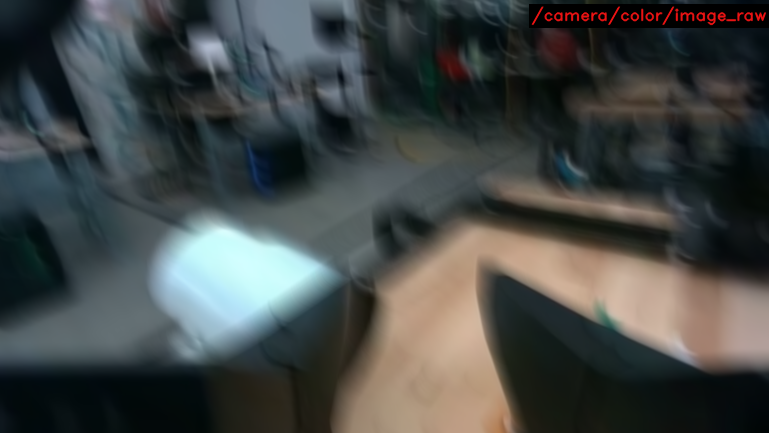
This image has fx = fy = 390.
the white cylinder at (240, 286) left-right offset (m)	0.11 left
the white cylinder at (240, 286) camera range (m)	0.27
